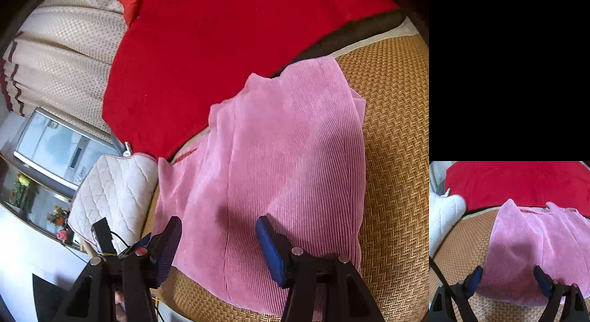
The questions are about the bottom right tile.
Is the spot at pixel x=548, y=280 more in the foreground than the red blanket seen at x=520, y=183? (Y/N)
Y
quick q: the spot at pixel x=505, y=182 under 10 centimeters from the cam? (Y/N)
N
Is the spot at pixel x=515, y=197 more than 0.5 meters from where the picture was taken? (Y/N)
N
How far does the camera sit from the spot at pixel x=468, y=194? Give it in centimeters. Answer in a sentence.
The z-distance from the camera to the spot at pixel x=468, y=194 is 36 centimeters.
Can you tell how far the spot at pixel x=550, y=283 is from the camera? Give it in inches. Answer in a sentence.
From where the picture was taken, the spot at pixel x=550, y=283 is about 3 inches away.
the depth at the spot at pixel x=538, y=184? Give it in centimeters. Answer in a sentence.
The spot at pixel x=538, y=184 lies at roughly 30 centimeters from the camera.
